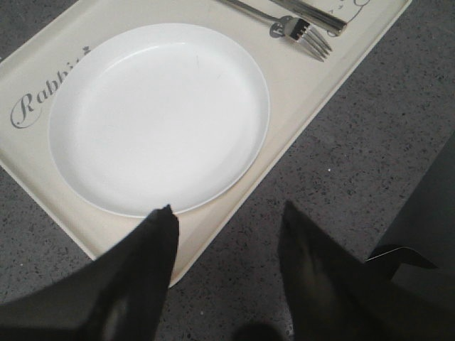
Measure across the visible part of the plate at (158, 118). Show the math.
Real size ≈ 18.3 cm
Edges: (49, 132), (269, 106)
Size in the image = √((269 - 49)² + (132 - 106)²) = 222 px
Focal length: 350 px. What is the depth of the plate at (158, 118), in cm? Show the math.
Depth = focal length × real size / size in the image = 350 × 18.3 / 222 = 28.9 cm
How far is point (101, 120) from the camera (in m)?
0.311
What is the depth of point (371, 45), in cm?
32.0
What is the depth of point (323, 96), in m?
0.304
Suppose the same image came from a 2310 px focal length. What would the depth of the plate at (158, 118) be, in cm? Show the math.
Depth = focal length × real size / size in the image = 2310 × 18.3 / 222 = 190.4 cm
